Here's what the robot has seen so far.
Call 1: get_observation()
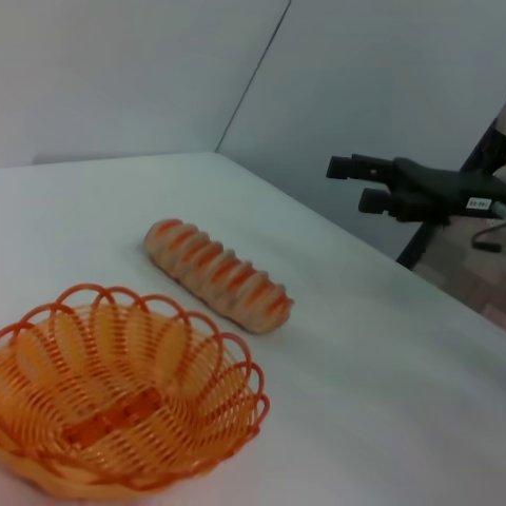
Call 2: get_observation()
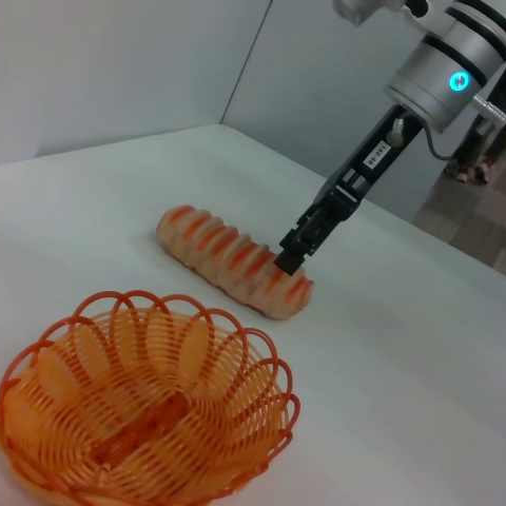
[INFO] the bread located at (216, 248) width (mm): 51
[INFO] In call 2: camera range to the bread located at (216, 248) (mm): 519
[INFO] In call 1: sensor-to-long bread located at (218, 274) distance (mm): 527
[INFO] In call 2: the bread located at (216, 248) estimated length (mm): 140
